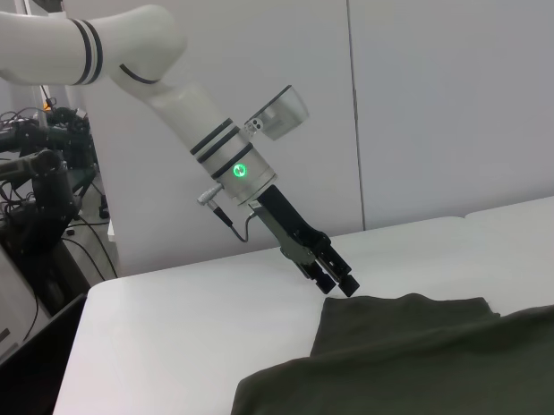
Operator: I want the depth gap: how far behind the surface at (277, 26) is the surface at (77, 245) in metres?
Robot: 1.135 m.
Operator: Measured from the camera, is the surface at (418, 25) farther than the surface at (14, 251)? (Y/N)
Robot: N.
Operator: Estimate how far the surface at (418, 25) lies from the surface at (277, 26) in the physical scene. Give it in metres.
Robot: 0.217 m.
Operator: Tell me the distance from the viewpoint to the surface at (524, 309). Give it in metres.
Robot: 0.580 m.
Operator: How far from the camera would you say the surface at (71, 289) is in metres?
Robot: 1.800 m.
